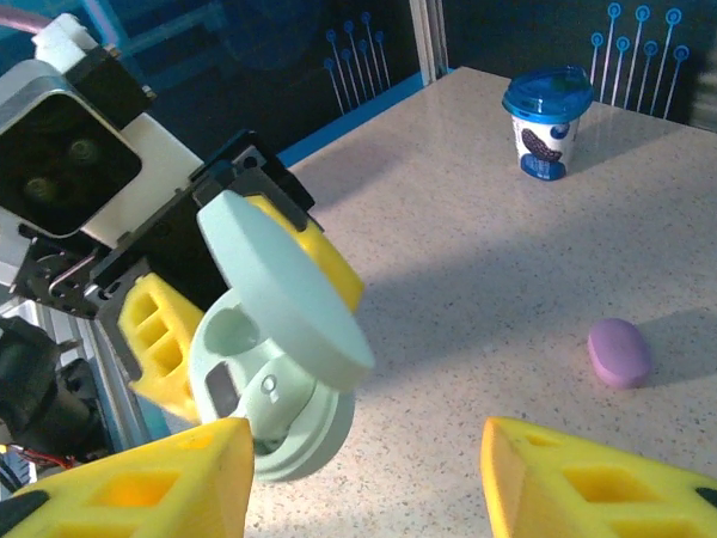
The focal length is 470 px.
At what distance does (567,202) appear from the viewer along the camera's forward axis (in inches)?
21.45

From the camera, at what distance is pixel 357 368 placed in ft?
0.304

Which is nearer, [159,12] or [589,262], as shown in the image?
[589,262]

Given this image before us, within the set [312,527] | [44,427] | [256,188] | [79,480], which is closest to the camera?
[79,480]

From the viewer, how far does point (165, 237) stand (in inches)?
7.21

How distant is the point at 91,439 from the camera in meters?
0.459

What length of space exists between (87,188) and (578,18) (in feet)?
2.264

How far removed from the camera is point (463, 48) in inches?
32.71

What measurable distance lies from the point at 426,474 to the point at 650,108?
1.850 feet

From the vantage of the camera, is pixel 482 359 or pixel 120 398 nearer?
pixel 482 359

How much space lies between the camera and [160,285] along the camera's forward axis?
16.4cm

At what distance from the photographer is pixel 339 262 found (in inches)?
6.28

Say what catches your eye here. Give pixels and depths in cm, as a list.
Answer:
- case (274, 436): 11.0 cm

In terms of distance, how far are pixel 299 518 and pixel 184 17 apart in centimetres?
63.0

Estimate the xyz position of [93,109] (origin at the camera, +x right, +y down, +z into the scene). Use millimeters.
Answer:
(-83, -50, 146)

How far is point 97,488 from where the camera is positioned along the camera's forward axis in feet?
0.218

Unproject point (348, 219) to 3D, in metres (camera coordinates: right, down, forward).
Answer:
(-0.013, -0.066, 0.622)

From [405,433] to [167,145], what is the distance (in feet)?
1.012
